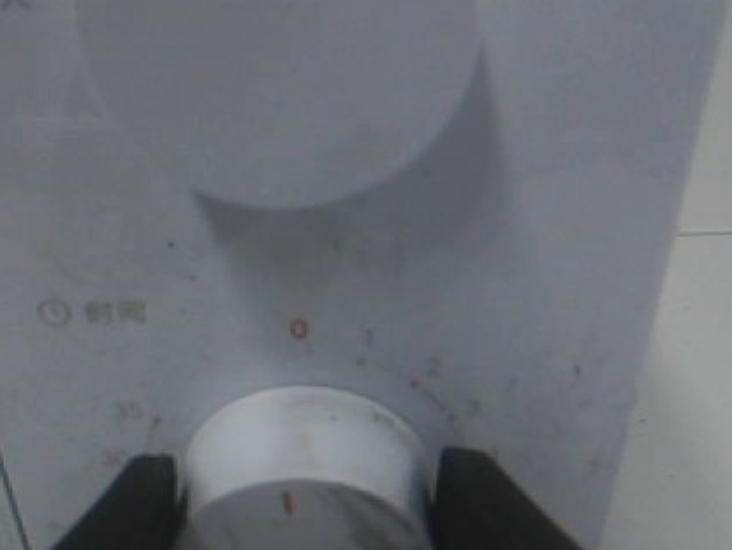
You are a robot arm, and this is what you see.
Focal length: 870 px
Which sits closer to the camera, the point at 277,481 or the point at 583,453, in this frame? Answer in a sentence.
The nearer one is the point at 277,481.
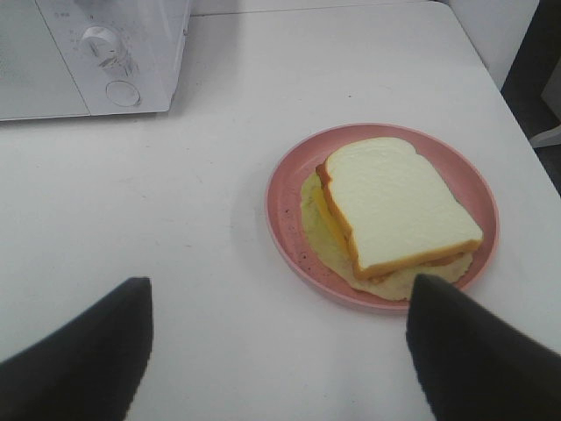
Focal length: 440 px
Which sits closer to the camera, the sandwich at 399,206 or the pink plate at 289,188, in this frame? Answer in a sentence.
The nearer one is the sandwich.
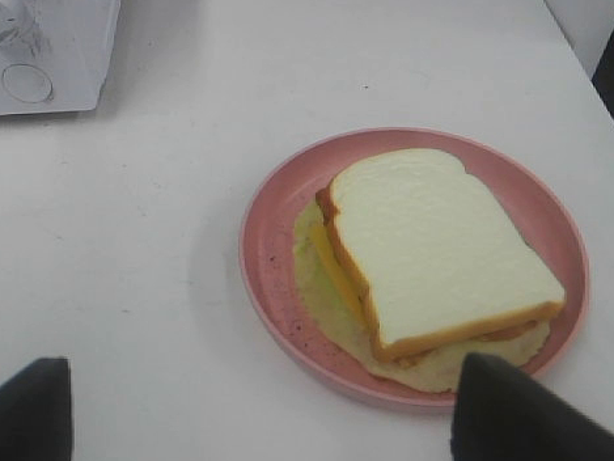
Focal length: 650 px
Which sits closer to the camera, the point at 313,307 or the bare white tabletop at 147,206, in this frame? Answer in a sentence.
The nearer one is the point at 313,307.
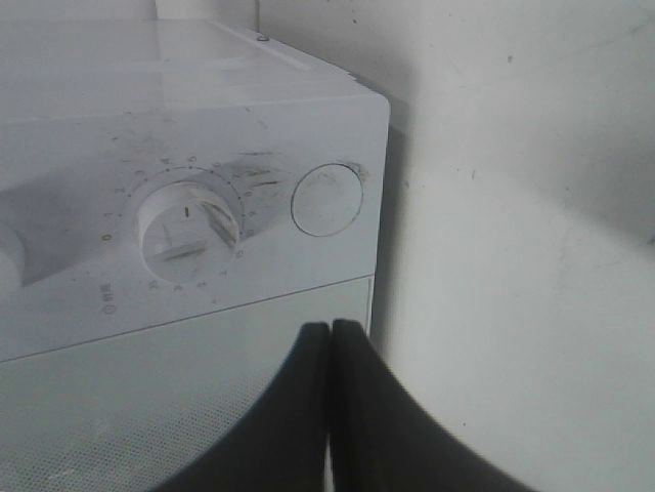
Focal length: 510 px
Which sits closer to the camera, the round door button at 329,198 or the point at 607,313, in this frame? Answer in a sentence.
The nearer one is the point at 607,313.
